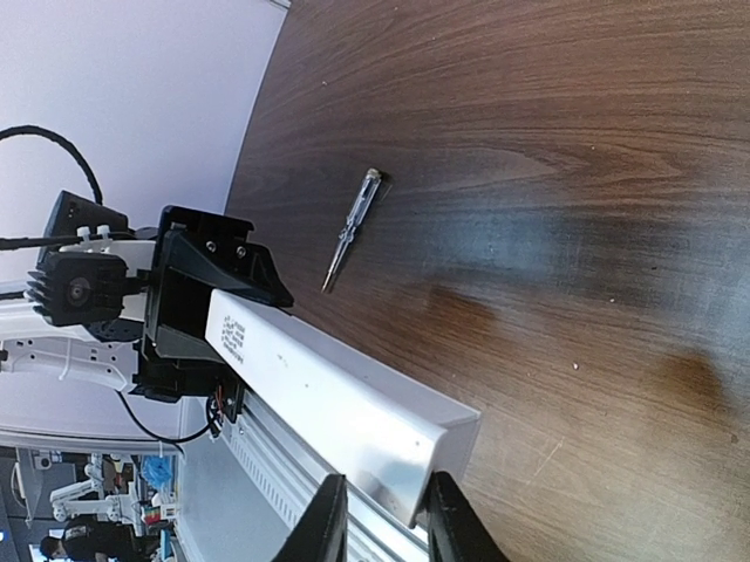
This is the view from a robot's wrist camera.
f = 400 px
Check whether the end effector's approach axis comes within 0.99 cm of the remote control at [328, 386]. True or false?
false

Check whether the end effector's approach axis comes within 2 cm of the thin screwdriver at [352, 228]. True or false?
false

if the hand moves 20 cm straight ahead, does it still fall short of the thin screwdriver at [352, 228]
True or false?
true

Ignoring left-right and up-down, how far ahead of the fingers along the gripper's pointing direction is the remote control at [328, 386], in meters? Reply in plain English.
The approach-axis offset between the TCP and the remote control at [328, 386] is 0.028 m.

